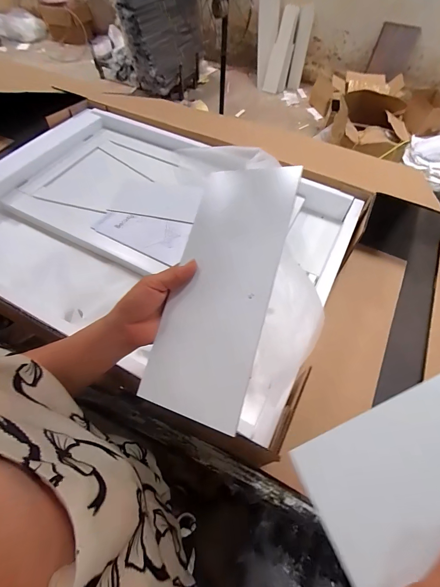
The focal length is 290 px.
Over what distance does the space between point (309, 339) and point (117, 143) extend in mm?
795

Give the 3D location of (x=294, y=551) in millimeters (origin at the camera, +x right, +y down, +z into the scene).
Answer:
(213, 737, 836)

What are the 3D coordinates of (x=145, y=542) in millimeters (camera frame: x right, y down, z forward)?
(-64, 213, 250)

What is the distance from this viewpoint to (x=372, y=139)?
212.5cm

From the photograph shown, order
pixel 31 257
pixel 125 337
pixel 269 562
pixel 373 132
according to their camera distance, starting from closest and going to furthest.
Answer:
1. pixel 125 337
2. pixel 31 257
3. pixel 269 562
4. pixel 373 132

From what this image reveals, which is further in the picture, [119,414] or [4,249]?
[4,249]

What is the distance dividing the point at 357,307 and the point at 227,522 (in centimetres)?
79.1

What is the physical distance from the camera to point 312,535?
0.841 m

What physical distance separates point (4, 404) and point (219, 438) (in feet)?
1.269

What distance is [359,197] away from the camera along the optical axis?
0.708m

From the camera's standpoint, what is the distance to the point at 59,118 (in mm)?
883

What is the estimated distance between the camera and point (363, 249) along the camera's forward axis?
30.04 inches

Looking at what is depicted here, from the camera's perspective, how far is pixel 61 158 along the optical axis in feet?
2.696

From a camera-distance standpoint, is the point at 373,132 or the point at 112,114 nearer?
the point at 112,114

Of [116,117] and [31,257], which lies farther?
[116,117]

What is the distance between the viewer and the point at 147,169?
0.818 metres

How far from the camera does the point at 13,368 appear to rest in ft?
0.936

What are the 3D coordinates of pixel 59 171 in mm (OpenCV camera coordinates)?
(-438, -332, 795)

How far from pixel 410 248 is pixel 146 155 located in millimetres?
785

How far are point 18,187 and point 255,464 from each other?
0.847 metres

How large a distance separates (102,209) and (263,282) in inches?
22.20

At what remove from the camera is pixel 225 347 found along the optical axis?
11.98 inches

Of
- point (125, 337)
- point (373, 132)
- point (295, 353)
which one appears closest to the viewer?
point (125, 337)
